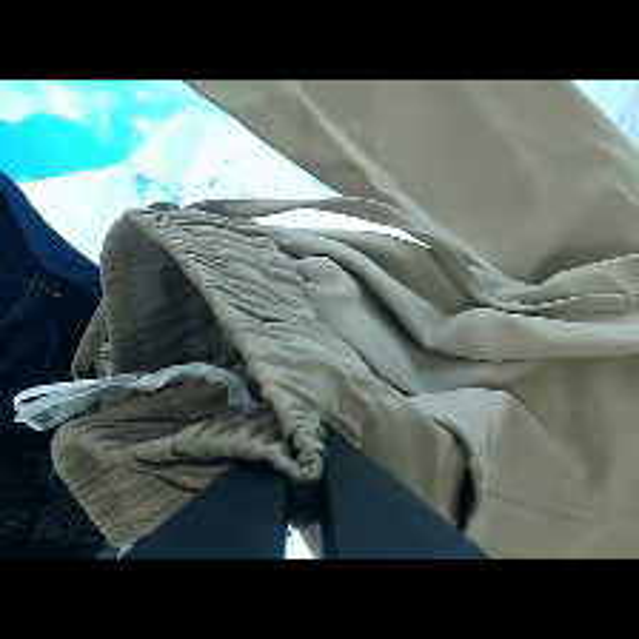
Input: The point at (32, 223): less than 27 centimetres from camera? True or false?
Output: False.
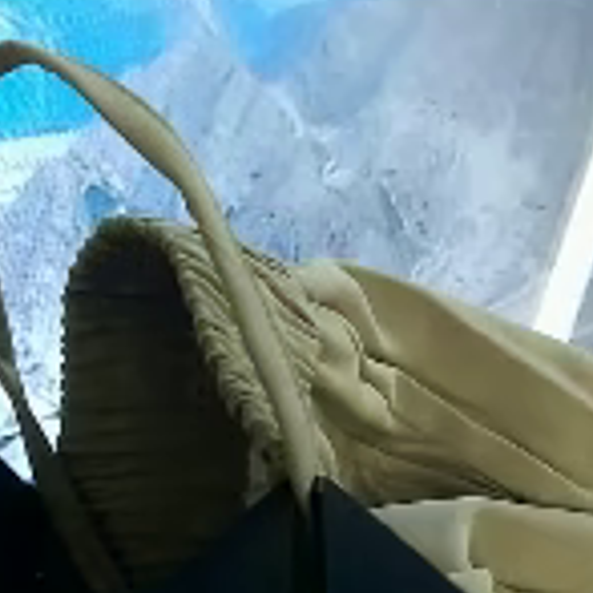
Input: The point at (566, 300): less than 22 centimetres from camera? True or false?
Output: False.
